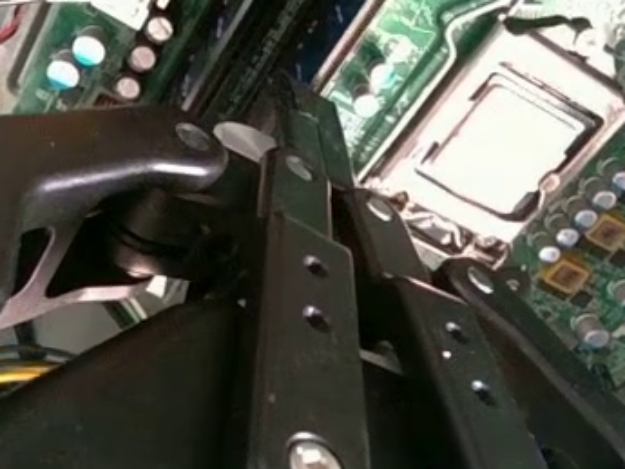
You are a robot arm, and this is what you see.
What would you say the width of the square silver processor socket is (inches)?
around 2.2 in
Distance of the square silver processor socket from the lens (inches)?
around 7.5 in
